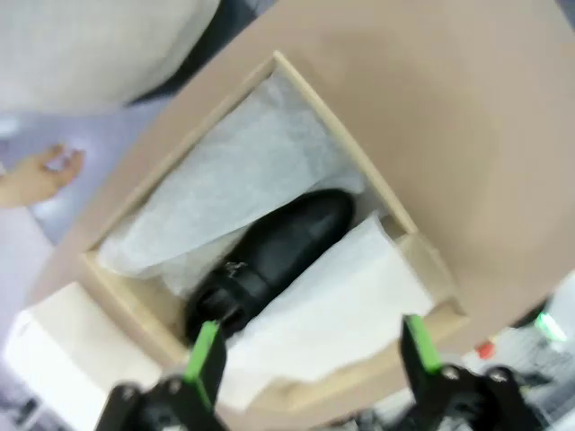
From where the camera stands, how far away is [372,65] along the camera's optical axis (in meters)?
0.353

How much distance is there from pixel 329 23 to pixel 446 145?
0.211 metres

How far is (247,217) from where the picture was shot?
0.343m

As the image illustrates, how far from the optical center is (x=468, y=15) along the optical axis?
309 mm

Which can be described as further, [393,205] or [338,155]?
[338,155]

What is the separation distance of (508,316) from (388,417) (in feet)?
1.463

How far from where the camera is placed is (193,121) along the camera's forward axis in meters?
0.403

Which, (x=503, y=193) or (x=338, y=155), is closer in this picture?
(x=338, y=155)

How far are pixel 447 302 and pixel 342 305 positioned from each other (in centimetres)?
20.8

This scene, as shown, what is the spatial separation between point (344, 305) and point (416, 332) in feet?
0.762

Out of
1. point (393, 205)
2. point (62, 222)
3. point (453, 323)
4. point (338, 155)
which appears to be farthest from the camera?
point (62, 222)

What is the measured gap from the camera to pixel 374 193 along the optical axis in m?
0.401

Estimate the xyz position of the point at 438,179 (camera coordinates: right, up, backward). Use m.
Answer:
(0.196, 0.058, -0.386)

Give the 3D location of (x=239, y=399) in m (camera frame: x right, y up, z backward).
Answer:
(-0.071, -0.262, -0.436)

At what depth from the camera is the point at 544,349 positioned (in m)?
0.558

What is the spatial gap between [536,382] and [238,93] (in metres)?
0.920

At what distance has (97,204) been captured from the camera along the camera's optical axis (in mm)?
464

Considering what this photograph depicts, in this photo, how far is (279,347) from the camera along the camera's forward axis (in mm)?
377

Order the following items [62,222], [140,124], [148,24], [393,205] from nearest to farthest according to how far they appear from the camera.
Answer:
[393,205]
[148,24]
[140,124]
[62,222]

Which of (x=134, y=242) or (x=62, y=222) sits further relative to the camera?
(x=62, y=222)

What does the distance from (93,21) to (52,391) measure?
69.5 centimetres

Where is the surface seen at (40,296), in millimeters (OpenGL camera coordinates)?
(-551, -163, -568)

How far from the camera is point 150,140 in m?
0.417
